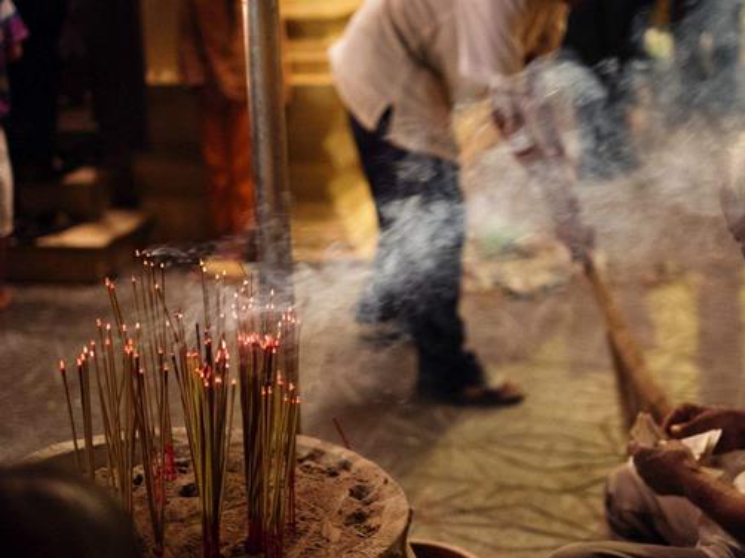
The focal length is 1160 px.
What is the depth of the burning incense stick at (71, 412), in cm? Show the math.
Opposite edges: (61, 360), (79, 464)
True span: about 23.4 cm
Span in pixels = sqrt((79 - 61)^2 + (464 - 360)^2) = 106 px
Distance from the camera = focal length * true span / span in pixels = 1160 * 23.4 / 106 = 256.1 cm
